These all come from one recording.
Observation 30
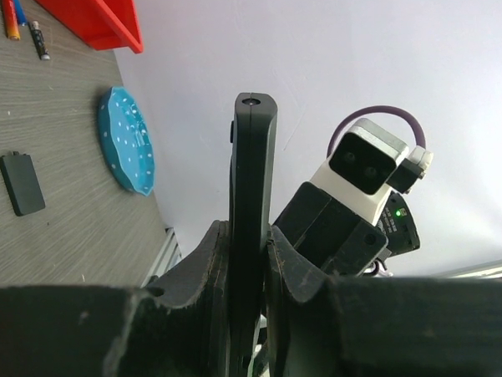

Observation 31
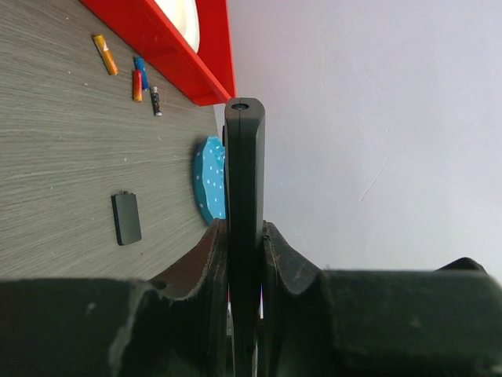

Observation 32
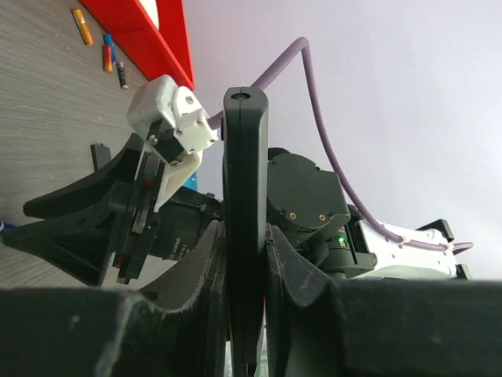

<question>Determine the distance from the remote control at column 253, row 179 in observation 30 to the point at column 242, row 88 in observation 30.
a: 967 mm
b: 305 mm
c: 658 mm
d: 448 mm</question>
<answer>c</answer>
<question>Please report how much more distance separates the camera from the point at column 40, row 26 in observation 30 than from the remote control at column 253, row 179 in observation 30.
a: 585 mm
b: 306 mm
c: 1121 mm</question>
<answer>b</answer>
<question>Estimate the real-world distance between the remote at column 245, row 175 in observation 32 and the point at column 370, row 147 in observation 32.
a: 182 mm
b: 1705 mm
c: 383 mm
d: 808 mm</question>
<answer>d</answer>
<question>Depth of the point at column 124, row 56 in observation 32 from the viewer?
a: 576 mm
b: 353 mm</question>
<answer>a</answer>
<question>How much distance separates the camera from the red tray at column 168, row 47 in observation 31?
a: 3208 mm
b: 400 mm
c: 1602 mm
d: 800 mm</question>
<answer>b</answer>
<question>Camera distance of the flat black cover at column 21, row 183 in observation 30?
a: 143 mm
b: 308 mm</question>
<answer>b</answer>
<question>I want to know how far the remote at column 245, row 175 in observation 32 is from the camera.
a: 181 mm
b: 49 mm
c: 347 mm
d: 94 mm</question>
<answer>d</answer>
